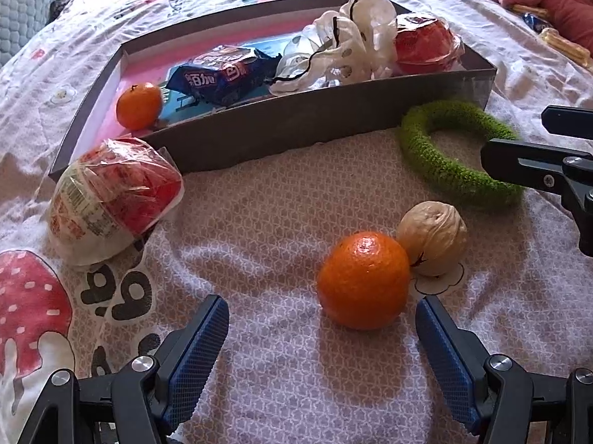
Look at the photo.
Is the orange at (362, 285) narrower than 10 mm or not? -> No.
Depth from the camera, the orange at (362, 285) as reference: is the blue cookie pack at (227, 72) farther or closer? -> Farther.
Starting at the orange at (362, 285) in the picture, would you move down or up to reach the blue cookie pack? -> Up.
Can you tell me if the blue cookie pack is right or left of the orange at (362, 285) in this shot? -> Left.
